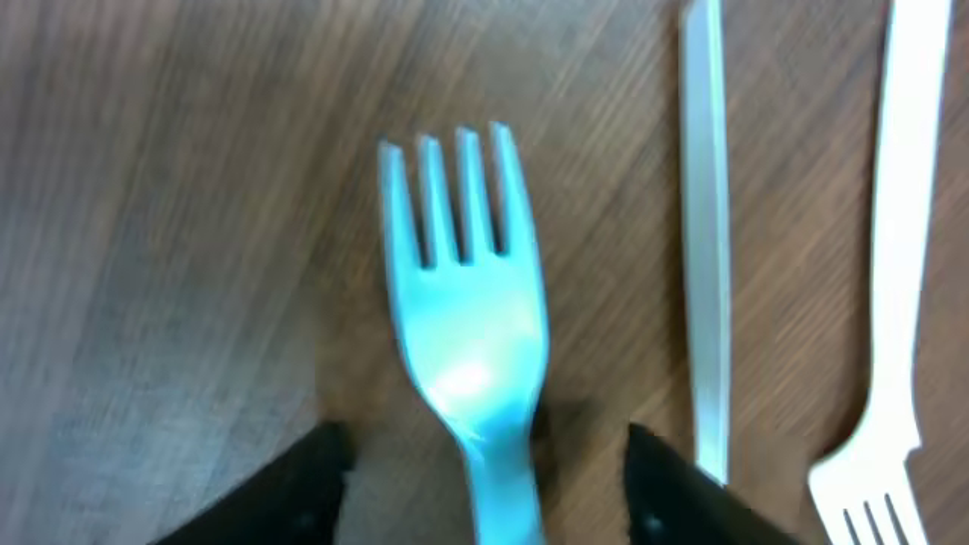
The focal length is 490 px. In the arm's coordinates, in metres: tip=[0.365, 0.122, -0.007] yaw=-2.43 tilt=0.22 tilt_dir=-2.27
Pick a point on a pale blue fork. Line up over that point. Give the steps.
Pale blue fork: pixel (461, 327)
Where the gripper would land: (482, 447)
Offset right in the picture ~ -0.003 m
Offset up in the picture ~ 0.027 m
Picture right, in the arm's axes = (cos(yaw), sin(yaw)) = (cos(-2.43), sin(-2.43)) = (-0.757, -0.653)
Picture up, in the arm's axes = (-sin(yaw), cos(yaw)) = (0.653, -0.757)
Move = offset right * picture right + offset up * picture up = -0.003 * (-0.757, -0.653) + 0.027 * (0.653, -0.757) = (0.020, -0.018) m
Goal = tip + move = (0.365, 0.122) + (0.020, -0.018) = (0.385, 0.104) m
Length of the move = sqrt(0.020**2 + (-0.018)**2) = 0.027 m
Lined up to begin with (within 0.02 m)? 0.027 >= 0.02, so no
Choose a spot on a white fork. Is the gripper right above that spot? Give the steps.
White fork: pixel (894, 303)
Where the gripper would land: (482, 447)
Offset right in the picture ~ 0.098 m
Offset up in the picture ~ 0.019 m
Picture right, in the arm's axes = (cos(yaw), sin(yaw)) = (cos(-2.43), sin(-2.43)) = (-0.757, -0.653)
Picture up, in the arm's axes = (-sin(yaw), cos(yaw)) = (0.653, -0.757)
Move = offset right * picture right + offset up * picture up = 0.098 * (-0.757, -0.653) + 0.019 * (0.653, -0.757) = (-0.062, -0.078) m
Goal = tip + move = (0.365, 0.122) + (-0.062, -0.078) = (0.303, 0.044) m
Length of the move = sqrt((-0.062)**2 + (-0.078)**2) = 0.100 m
Lined up (within 0.02 m)? 0.100 >= 0.02, so no
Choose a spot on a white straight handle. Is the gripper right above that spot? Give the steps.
White straight handle: pixel (704, 227)
Where the gripper would land: (482, 447)
Offset right in the picture ~ 0.045 m
Offset up in the picture ~ 0.039 m
Picture right, in the arm's axes = (cos(yaw), sin(yaw)) = (cos(-2.43), sin(-2.43)) = (-0.757, -0.653)
Picture up, in the arm's axes = (-sin(yaw), cos(yaw)) = (0.653, -0.757)
Move = offset right * picture right + offset up * picture up = 0.045 * (-0.757, -0.653) + 0.039 * (0.653, -0.757) = (-0.009, -0.059) m
Goal = tip + move = (0.365, 0.122) + (-0.009, -0.059) = (0.356, 0.063) m
Length of the move = sqrt((-0.009)**2 + (-0.059)**2) = 0.060 m
Lined up (within 0.02 m)? 0.060 >= 0.02, so no
